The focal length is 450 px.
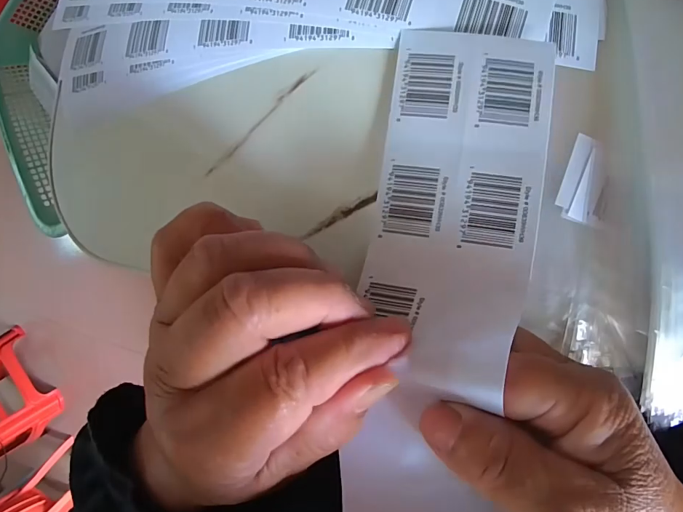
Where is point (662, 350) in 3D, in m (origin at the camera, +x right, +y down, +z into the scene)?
(0.124, 0.038, 0.140)

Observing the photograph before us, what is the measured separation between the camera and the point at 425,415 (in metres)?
0.138

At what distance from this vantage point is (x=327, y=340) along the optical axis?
0.126 m

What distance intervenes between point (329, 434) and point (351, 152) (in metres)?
0.109

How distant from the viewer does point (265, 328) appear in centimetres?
11.9

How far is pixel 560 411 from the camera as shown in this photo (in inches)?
4.48

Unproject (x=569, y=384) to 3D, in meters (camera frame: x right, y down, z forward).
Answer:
(0.066, 0.038, 0.116)

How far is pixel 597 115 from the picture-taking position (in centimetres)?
15.1

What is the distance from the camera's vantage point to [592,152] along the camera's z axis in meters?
0.153

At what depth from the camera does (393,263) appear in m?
0.164

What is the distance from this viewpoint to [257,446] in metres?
0.119

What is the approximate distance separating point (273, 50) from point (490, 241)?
12.0 cm

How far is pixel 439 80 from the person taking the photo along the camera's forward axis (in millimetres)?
159

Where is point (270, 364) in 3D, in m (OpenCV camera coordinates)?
(-0.020, 0.029, 0.120)

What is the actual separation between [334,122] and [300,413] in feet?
0.377

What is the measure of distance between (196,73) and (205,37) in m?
0.017

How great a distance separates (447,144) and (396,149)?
0.065ft

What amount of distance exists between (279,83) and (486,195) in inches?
3.87
